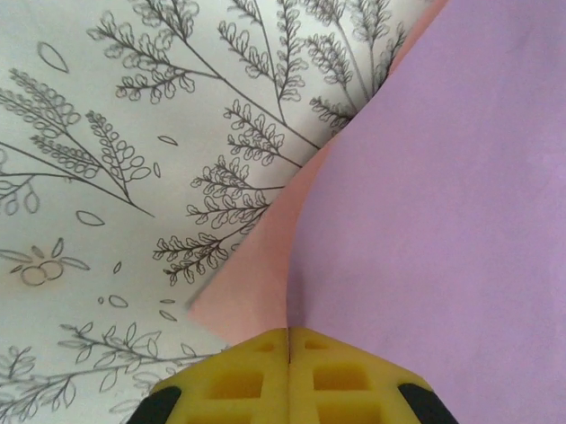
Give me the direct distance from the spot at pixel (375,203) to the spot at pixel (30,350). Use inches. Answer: Around 4.1 inches, point to point.
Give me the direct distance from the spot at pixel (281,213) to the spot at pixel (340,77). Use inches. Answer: Around 1.7 inches, point to point.
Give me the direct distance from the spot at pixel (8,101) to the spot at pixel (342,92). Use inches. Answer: Around 3.3 inches, point to point.
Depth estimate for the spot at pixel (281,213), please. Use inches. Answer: About 4.1 inches.
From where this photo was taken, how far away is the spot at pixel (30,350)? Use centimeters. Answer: The depth is 8.7 centimeters.
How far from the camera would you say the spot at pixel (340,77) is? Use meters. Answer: 0.102 meters from the camera.
